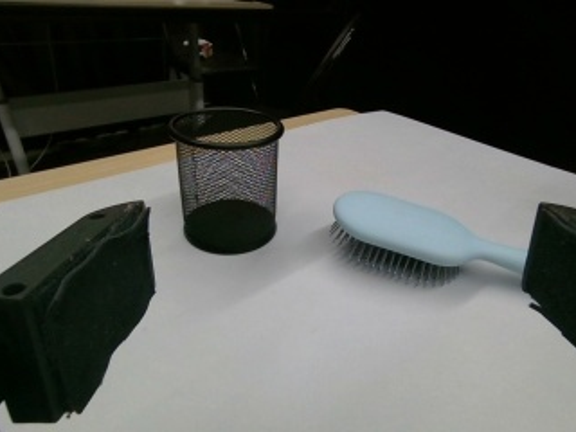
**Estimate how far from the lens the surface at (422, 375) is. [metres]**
0.235 m.

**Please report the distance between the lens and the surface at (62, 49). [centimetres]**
173.3 cm.

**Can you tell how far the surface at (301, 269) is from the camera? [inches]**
12.5 in.

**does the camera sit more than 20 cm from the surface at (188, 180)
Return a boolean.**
True

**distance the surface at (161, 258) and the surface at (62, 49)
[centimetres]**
181.7 cm.

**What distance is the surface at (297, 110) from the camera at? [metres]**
0.998 m.

